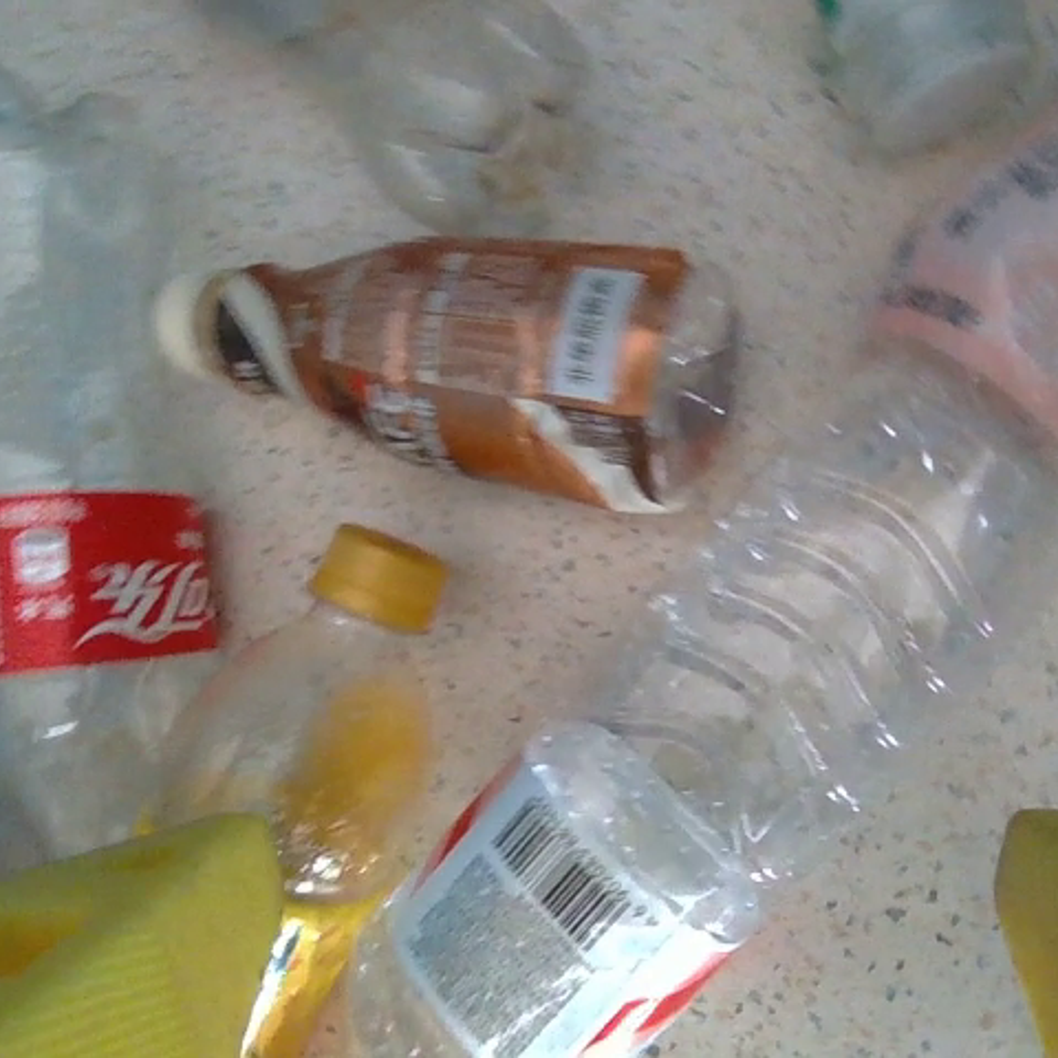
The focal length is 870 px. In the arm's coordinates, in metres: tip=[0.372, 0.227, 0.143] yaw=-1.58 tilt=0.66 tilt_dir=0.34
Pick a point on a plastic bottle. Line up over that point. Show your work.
Plastic bottle: at (80, 616)
Going straight down, the gripper lands at: (733, 778)
Gap right in the picture ≈ -0.165 m
Gap up in the picture ≈ 0.034 m
Picture right, in the arm's axes = (cos(yaw), sin(yaw)) = (cos(-1.58), sin(-1.58)) = (-0.009, -1.000)
Picture up, in the arm's axes = (-sin(yaw), cos(yaw)) = (1.000, -0.009)
Move = gap right · picture right + gap up · picture up = -0.165 · (-0.009, -1.000) + 0.034 · (1.000, -0.009) = (0.035, 0.165) m
Goal = tip + move = (0.372, 0.227) + (0.035, 0.165) = (0.407, 0.392) m
Length of the move = √(0.035² + 0.165²) = 0.169 m
Lined up before moving (within 0.02 m)? 0.169 ≥ 0.02, so no
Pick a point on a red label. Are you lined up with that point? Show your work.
Red label: at (60, 578)
Going straight down, the gripper lands at: (733, 778)
Gap right in the picture ≈ -0.168 m
Gap up in the picture ≈ 0.043 m
Picture right, in the arm's axes = (cos(yaw), sin(yaw)) = (cos(-1.58), sin(-1.58)) = (-0.009, -1.000)
Picture up, in the arm's axes = (-sin(yaw), cos(yaw)) = (1.000, -0.009)
Move = gap right · picture right + gap up · picture up = -0.168 · (-0.009, -1.000) + 0.043 · (1.000, -0.009) = (0.045, 0.168) m
Goal = tip + move = (0.372, 0.227) + (0.045, 0.168) = (0.417, 0.395) m
Length of the move = √(0.045² + 0.168²) = 0.174 m
Lined up (within 0.02 m)? 0.174 ≥ 0.02, so no
